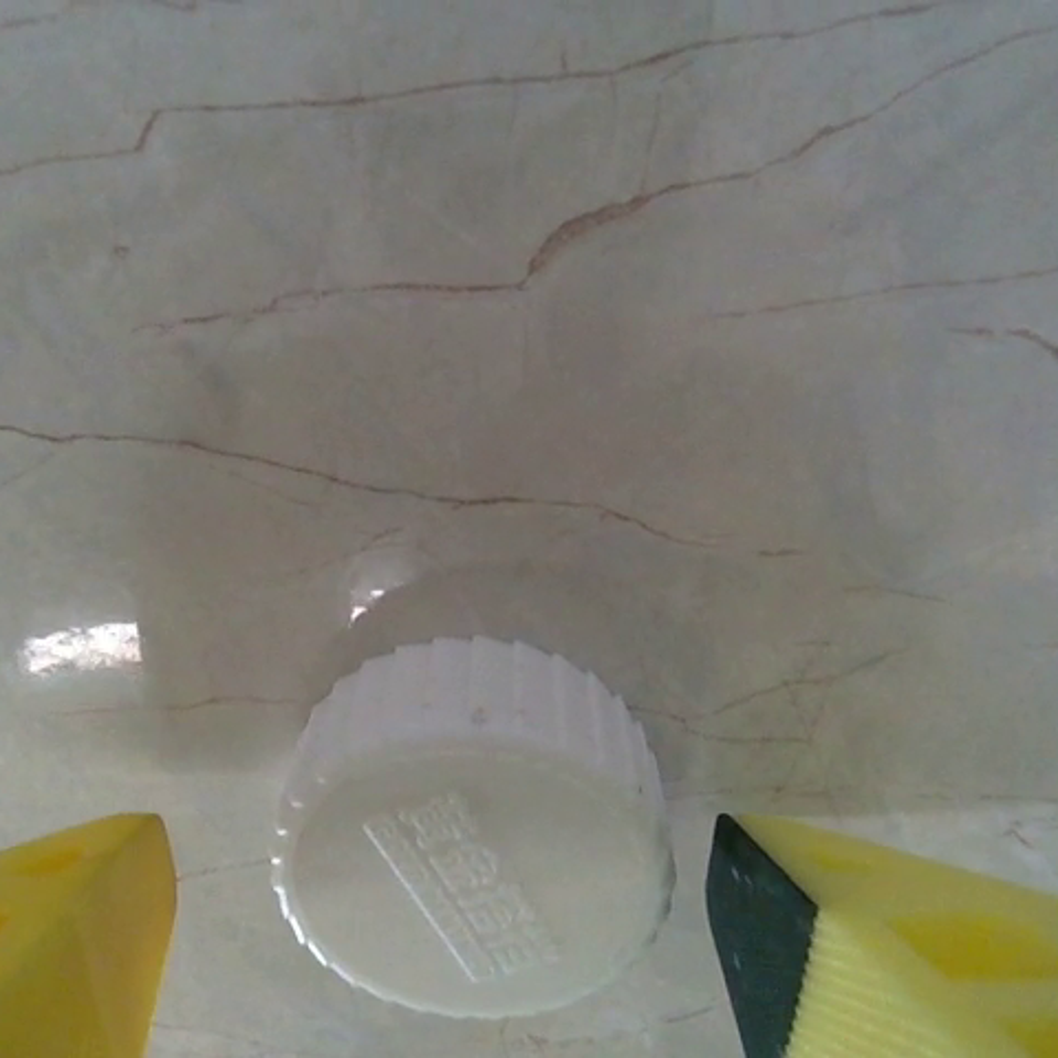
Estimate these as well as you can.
the white cap est. width: 0.038 metres
depth of the white cap: 0.086 metres
